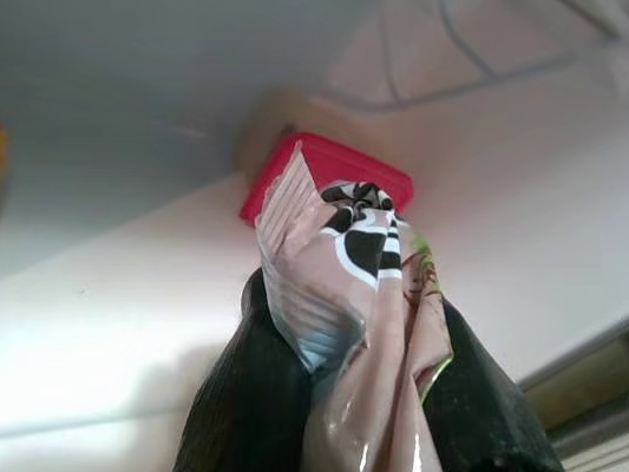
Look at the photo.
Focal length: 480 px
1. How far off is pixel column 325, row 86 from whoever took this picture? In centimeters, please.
roughly 26.9 centimeters
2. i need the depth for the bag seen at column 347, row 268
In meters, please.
roughly 0.067 meters
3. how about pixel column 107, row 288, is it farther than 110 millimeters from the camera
yes
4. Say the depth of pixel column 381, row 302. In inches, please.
roughly 2.6 inches
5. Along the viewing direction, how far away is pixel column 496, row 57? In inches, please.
roughly 9.8 inches
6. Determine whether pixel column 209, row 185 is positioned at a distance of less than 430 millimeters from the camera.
yes
